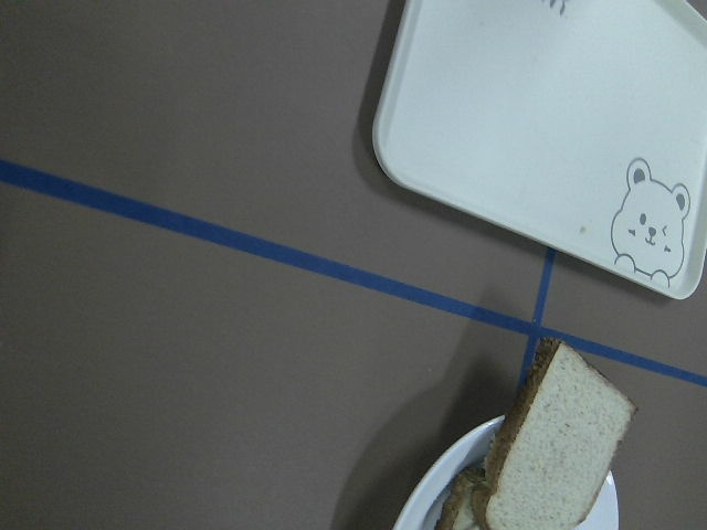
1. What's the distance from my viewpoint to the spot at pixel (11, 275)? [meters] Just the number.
0.234
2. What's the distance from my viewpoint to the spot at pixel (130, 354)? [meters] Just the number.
0.260
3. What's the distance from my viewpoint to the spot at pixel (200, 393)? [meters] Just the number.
0.278
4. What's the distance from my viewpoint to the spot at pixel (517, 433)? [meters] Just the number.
0.326
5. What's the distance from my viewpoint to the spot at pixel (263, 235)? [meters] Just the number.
0.292
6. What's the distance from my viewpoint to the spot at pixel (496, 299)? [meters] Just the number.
0.382
